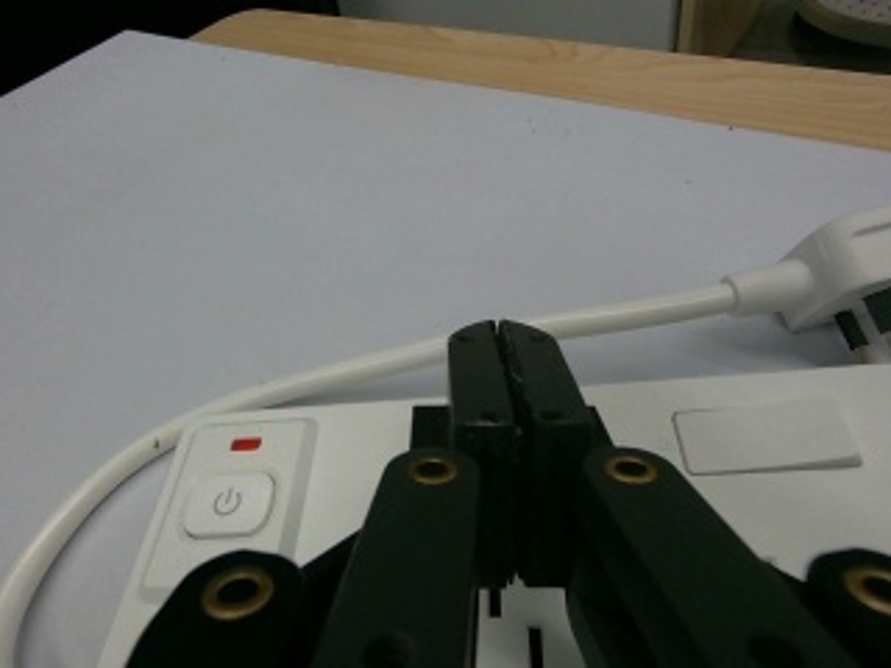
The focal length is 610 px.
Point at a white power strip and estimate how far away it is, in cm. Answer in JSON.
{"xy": [872, 457], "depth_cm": 10.4}
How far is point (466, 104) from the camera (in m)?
0.266
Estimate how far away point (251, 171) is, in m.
0.259
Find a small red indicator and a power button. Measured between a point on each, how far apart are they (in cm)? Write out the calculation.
Small red indicator: at (243, 443), depth ≈ 12.8 cm
Power button: at (229, 502), depth ≈ 11.9 cm
Difference across the image ≈ 1.0 cm
Depth difference = 12.8 - 11.9 = 0.9 cm
Straight-line distance = √(difference across the image² + depth difference²) = √(1.0² + 0.9²) = 1.3 cm
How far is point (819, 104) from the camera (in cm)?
25.8
